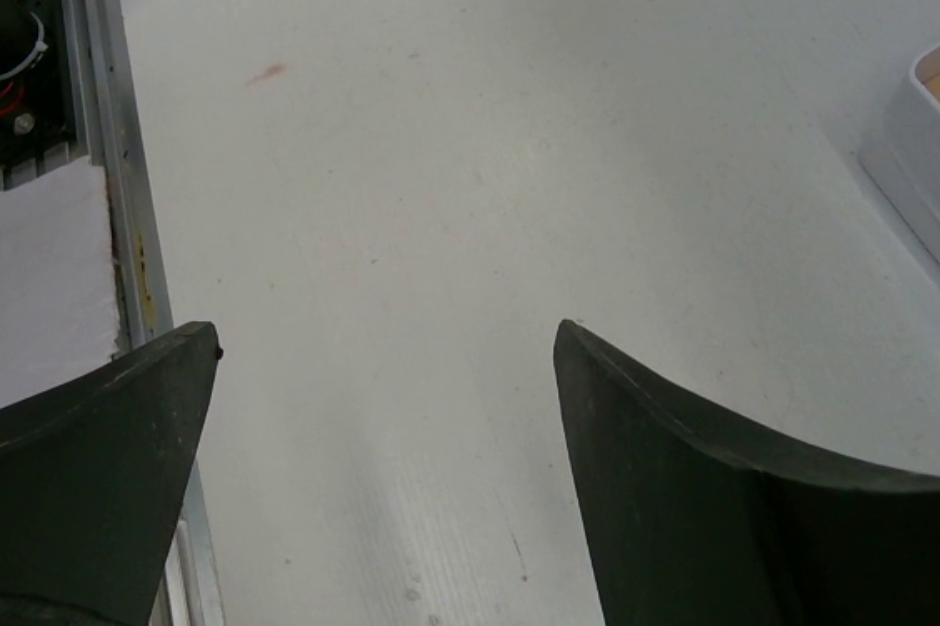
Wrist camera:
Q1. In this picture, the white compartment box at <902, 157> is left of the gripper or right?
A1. right

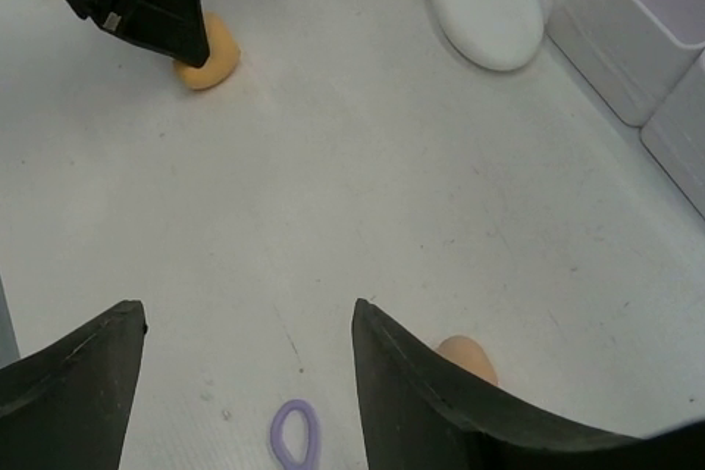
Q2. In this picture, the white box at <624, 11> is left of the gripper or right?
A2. right

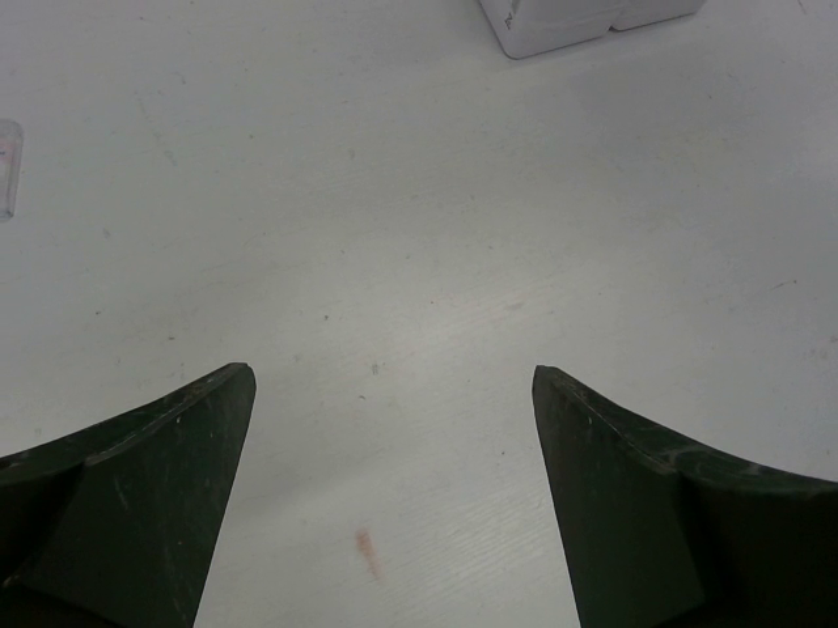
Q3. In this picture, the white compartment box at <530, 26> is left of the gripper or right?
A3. right

